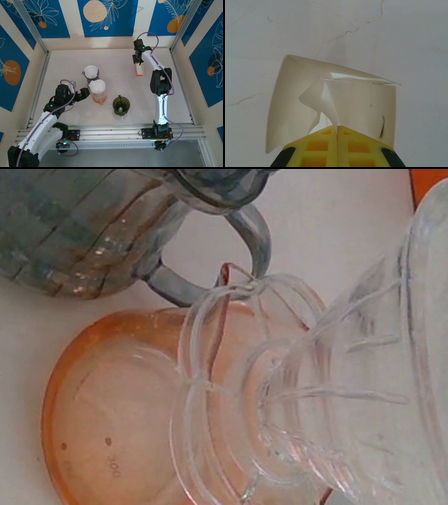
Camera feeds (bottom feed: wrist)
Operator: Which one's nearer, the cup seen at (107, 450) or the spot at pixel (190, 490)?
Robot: Closer: the spot at pixel (190, 490)
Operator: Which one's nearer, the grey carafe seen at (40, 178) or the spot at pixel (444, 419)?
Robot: Closer: the spot at pixel (444, 419)
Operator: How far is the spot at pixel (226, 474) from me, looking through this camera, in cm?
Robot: 16.7 cm from the camera.
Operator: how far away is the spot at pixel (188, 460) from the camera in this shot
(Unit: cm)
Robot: 16.2 cm, roughly.
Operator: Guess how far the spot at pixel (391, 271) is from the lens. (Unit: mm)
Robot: Depth: 120 mm.
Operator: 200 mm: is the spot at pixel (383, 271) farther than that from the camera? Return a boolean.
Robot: false
